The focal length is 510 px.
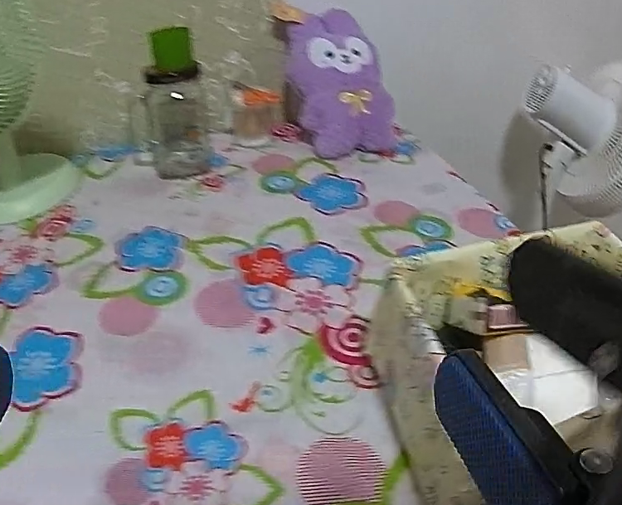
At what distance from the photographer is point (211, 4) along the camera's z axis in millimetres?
657

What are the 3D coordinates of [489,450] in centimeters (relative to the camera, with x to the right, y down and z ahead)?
(3.7, 4.0, 9.3)

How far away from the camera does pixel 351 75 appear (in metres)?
0.658

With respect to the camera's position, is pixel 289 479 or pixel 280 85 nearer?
pixel 289 479

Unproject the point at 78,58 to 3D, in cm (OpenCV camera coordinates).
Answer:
(-32.7, -27.6, 63.6)

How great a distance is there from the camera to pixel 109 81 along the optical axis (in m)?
0.670

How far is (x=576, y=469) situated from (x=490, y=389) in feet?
0.096

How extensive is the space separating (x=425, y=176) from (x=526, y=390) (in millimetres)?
388

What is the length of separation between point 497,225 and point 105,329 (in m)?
0.417

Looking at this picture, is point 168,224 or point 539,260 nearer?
point 539,260

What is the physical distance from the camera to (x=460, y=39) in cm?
80.8

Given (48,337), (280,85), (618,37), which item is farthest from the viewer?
(618,37)

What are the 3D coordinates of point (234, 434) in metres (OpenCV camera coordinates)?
(-0.049, 0.127, 0.335)

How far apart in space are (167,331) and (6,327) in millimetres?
155

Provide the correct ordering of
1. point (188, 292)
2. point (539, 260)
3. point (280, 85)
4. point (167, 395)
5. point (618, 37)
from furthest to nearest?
point (618, 37), point (280, 85), point (188, 292), point (167, 395), point (539, 260)

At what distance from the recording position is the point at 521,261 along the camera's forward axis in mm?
105

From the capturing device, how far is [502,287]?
362 millimetres

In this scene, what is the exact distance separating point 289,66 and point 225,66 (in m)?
0.101

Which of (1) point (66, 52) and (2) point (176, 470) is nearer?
(2) point (176, 470)

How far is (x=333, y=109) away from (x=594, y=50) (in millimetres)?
681

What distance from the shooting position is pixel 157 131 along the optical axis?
1.962 ft

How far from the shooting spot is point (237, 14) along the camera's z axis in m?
0.677

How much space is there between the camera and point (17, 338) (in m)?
0.393
